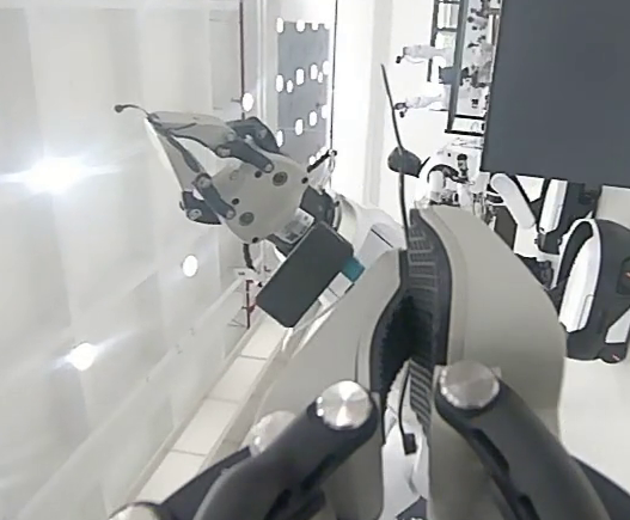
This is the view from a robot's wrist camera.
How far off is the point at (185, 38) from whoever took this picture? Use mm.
Close to 6577 mm.
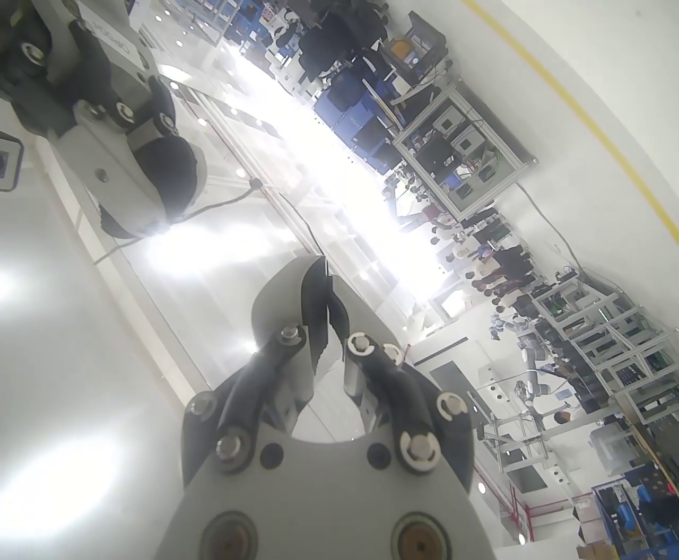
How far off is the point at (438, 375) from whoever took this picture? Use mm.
Close to 5994 mm.
